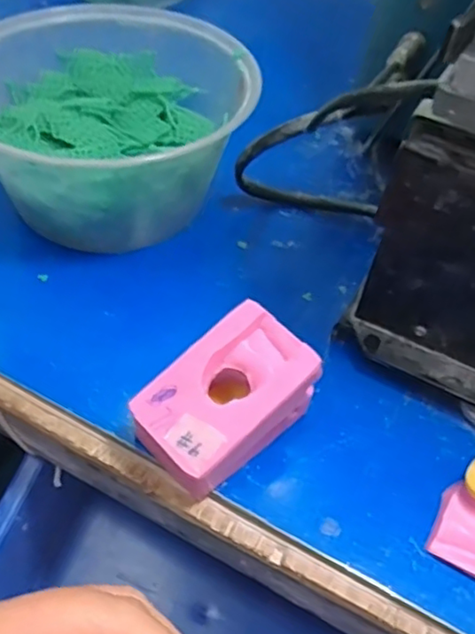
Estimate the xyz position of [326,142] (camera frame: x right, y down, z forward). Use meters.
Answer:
(0.060, -0.119, 0.445)

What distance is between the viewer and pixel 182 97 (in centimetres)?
38.9

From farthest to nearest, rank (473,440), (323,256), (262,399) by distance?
(323,256) > (473,440) > (262,399)

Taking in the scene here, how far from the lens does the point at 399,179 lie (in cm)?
25.4

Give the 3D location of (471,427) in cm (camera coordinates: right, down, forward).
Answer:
(10.8, 5.2, 29.6)

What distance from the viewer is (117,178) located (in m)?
0.305

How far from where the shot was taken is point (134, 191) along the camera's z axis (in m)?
0.321

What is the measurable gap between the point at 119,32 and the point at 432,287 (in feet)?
0.838

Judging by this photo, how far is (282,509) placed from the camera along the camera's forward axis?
0.856 ft

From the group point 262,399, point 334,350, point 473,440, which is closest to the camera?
point 262,399

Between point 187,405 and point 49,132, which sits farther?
point 49,132

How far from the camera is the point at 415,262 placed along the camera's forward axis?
28.0 cm

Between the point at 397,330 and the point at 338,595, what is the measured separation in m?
0.129

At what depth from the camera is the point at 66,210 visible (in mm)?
321

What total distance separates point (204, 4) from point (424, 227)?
0.417 meters

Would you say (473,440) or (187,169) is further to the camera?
(187,169)

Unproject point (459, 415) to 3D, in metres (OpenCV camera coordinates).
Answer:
(0.104, 0.047, 0.301)

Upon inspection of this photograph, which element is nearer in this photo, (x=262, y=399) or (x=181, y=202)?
(x=262, y=399)

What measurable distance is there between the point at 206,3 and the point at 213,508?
1.606 feet

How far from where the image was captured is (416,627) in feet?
0.775

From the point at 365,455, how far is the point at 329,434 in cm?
1.8

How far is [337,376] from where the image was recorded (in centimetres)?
31.0

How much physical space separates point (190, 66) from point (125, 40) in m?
0.044
